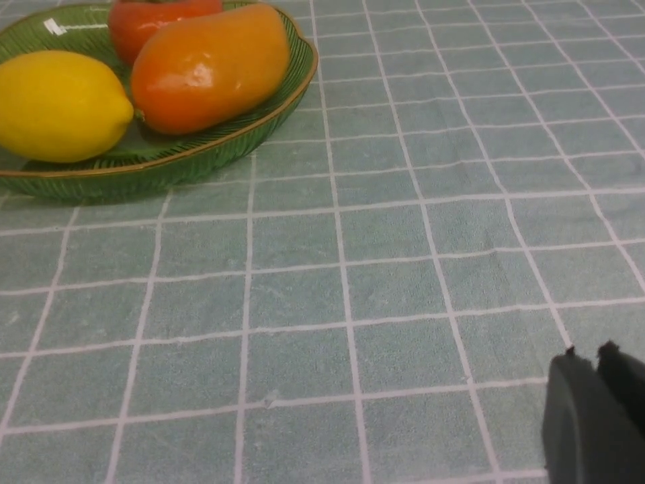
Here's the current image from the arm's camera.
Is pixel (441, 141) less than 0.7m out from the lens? yes
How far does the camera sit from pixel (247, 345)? 0.272m
